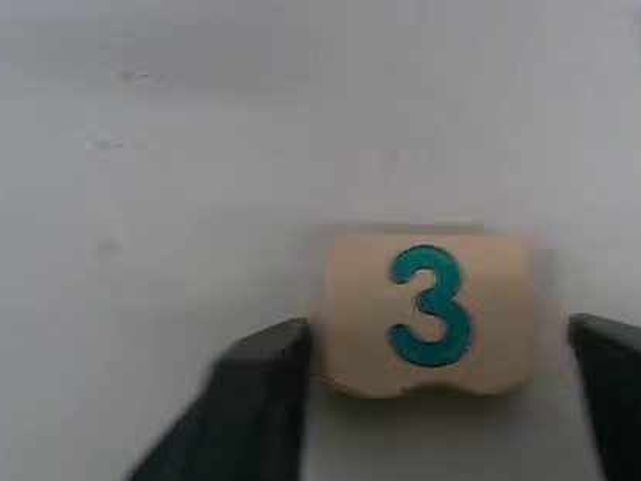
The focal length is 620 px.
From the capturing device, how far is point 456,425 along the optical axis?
10.2 cm

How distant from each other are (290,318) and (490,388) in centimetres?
3.7

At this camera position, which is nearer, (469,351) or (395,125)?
(469,351)

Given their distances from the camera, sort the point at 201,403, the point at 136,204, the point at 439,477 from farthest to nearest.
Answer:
the point at 136,204
the point at 439,477
the point at 201,403

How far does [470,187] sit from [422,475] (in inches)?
2.14

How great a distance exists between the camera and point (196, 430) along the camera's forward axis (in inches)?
2.59

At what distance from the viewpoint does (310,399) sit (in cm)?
10.5

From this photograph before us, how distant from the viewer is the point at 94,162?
122 millimetres

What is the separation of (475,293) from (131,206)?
0.065 meters

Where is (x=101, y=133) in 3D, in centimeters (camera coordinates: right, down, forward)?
(-4.2, -2.0, 12.4)

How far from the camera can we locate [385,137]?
122mm

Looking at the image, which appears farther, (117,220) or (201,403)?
(117,220)

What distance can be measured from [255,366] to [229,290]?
38 mm

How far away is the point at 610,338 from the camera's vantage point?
0.258 ft

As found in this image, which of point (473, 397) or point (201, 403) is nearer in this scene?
point (201, 403)

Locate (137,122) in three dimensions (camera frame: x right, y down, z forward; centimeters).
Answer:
(-3.5, -2.3, 12.4)

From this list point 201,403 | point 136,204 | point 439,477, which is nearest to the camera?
point 201,403

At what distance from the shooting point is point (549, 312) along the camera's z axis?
10.9 centimetres

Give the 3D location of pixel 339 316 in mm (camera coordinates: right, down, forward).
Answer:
(3, 13, 101)

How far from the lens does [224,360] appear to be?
7.6 cm

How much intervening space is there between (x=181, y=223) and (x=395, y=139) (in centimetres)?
4.4

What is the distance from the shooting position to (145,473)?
6.5 centimetres

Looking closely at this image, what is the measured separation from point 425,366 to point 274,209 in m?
0.041
